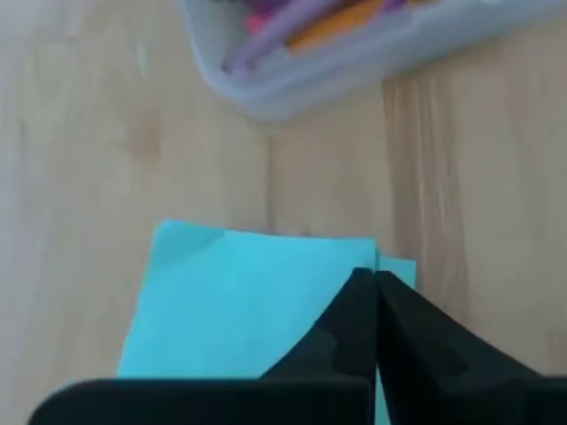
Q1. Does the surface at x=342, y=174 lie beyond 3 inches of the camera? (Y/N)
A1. Y.

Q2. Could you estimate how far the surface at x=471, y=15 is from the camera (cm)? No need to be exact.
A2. Approximately 15 centimeters.

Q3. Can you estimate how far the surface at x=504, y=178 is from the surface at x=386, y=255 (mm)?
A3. Approximately 50 millimeters.

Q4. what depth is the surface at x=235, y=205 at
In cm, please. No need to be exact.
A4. Approximately 17 centimeters.

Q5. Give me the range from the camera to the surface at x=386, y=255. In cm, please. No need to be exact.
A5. Approximately 15 centimeters.

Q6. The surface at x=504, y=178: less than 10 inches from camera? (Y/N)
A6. Y.

